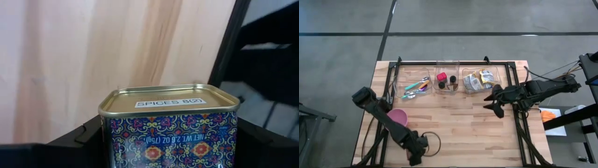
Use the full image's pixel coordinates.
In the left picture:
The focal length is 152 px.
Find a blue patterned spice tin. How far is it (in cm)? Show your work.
Position in the image: (170, 128)
Edge pixels: (102, 126), (236, 126)
Size in the image = 236 − 102 = 134 px
Actual size ≈ 6.3 cm
Distance = focal length × actual size / size in the image = 152 × 6.3 / 134 = 7.1 cm
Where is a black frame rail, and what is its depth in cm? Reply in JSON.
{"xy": [229, 46], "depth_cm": 18.1}
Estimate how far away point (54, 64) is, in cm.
12.7
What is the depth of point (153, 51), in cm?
15.3
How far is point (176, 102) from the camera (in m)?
0.08
